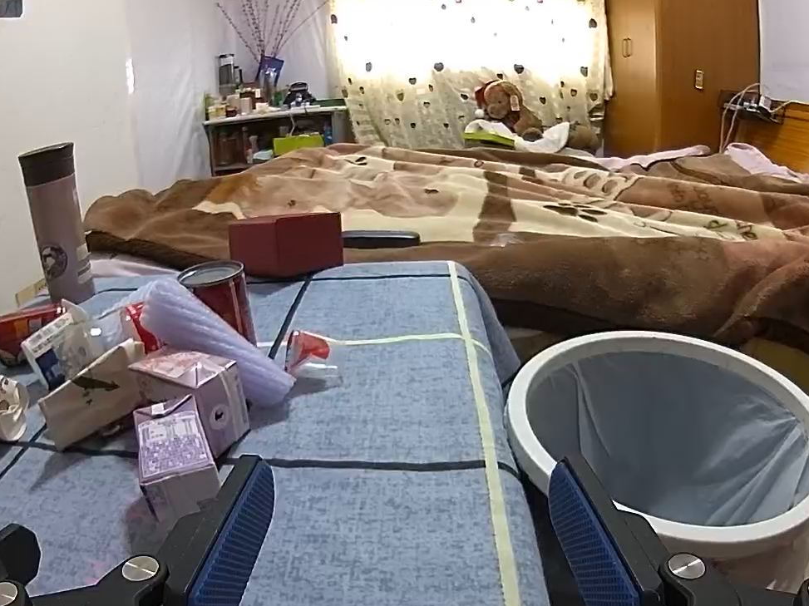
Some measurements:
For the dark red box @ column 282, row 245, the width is 6.9 cm.
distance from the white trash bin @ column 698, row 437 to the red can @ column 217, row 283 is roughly 40.0 cm
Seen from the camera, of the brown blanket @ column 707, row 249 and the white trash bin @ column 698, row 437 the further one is the brown blanket.
